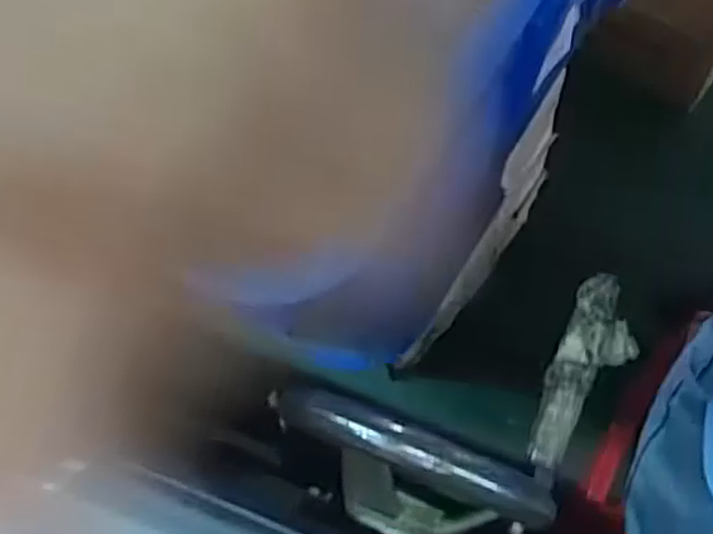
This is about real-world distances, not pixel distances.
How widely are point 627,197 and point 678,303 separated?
153 millimetres

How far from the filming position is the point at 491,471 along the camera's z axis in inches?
9.77

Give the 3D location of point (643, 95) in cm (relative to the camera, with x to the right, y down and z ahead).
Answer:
(35.9, -21.5, 98.6)

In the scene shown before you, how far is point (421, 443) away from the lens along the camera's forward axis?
0.806 ft

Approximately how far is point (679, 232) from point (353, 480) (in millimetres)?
867

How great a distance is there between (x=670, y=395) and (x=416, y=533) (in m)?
0.18

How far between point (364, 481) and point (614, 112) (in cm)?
83.7

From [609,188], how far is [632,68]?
15.7 centimetres

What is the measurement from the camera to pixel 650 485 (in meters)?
0.37

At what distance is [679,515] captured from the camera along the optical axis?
35.2cm

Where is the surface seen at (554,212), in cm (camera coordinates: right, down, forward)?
(25.5, -7.0, 103.5)

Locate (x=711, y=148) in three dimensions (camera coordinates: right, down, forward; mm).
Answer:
(452, -151, 995)

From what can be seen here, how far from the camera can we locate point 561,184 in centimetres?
102.4

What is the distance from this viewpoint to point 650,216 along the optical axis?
1.03m

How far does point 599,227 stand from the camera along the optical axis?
3.386ft

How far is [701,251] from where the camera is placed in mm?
1021

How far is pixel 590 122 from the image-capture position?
3.301ft
